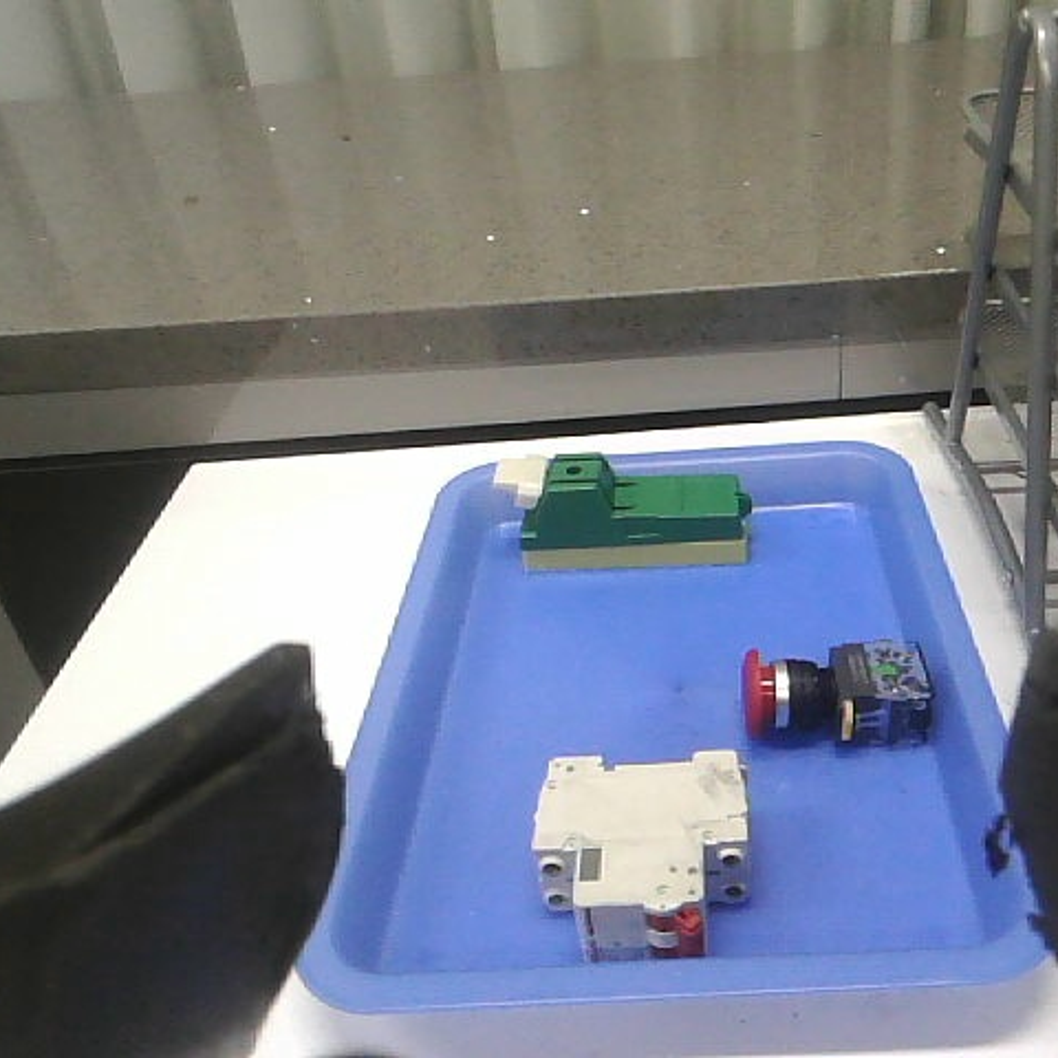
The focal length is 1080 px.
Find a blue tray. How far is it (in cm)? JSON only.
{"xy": [512, 666], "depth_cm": 51.3}
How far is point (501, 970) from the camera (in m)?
0.381
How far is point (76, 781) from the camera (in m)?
0.077
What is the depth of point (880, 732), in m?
0.449
